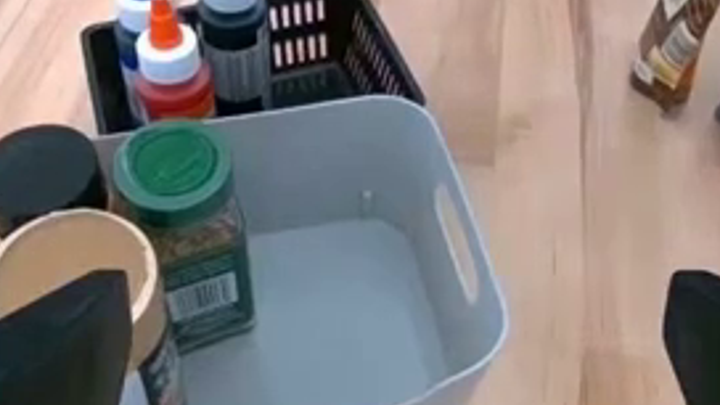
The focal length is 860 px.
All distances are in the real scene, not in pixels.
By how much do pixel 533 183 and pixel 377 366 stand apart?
0.138m

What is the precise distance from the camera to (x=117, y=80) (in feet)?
1.403

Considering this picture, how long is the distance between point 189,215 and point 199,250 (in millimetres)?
23

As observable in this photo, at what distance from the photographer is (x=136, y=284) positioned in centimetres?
28.0

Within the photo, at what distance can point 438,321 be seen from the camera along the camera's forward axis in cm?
39.8

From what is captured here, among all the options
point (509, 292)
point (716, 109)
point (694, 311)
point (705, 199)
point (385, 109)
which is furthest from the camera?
point (716, 109)

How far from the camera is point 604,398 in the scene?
0.380m

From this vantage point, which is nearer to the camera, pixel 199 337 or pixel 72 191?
pixel 72 191

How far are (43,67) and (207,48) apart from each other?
0.449 ft

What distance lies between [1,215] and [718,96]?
39.7 cm

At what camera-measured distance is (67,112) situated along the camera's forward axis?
1.575 feet

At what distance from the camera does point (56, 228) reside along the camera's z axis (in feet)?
0.936

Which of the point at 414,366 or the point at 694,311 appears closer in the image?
the point at 694,311

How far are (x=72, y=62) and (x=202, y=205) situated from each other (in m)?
0.245

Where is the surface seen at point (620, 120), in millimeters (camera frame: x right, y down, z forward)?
(146, -47, 486)

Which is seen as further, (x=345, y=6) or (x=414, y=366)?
(x=345, y=6)

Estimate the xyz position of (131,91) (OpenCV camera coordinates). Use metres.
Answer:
(-0.108, -0.053, 0.398)

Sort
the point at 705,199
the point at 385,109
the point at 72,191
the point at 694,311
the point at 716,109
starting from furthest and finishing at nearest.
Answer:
the point at 716,109, the point at 705,199, the point at 385,109, the point at 72,191, the point at 694,311

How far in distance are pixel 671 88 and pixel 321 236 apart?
0.704ft

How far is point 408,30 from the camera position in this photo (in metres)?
0.533

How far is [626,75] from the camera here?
0.510m

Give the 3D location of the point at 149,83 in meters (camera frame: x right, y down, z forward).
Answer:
(-0.095, -0.054, 0.382)

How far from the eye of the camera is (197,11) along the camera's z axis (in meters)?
0.452
